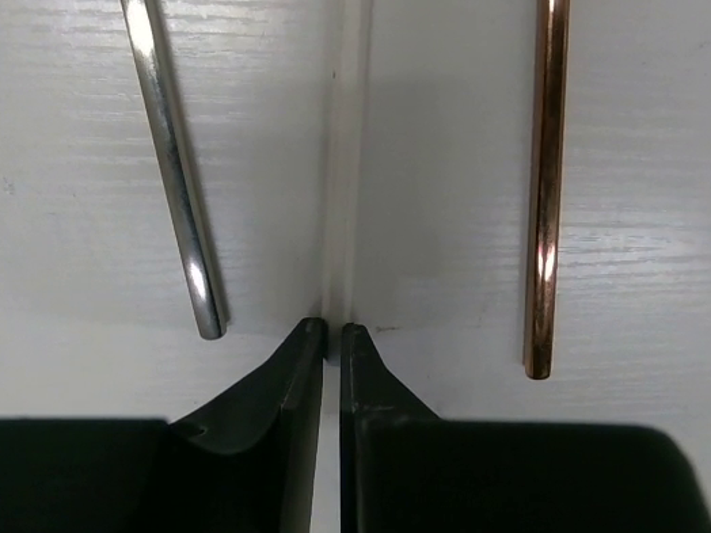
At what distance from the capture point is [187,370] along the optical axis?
0.156m

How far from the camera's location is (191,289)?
14.1cm

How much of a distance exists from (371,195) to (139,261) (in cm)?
6.3

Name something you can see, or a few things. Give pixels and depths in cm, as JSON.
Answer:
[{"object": "silver chopstick", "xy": [168, 147], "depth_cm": 12.3}, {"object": "brown chopstick", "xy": [548, 162], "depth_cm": 12.7}]

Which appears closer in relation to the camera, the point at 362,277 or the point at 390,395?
the point at 390,395

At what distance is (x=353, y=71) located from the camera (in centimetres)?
11.8

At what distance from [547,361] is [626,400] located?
0.037 meters

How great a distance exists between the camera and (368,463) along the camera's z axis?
0.108ft

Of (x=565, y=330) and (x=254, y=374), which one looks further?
(x=565, y=330)

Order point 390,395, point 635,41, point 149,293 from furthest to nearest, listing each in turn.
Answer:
point 149,293, point 635,41, point 390,395

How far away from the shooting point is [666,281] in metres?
0.147

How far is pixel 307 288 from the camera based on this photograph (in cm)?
14.4

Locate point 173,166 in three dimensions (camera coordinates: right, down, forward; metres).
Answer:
(-0.043, -0.024, 0.125)

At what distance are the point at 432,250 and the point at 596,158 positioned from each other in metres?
0.046

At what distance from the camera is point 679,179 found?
5.23 inches

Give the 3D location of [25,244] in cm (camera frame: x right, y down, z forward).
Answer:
(-8.5, -0.6, 13.5)

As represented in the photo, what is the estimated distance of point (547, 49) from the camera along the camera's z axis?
11.5 centimetres

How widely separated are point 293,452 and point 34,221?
9.8 centimetres
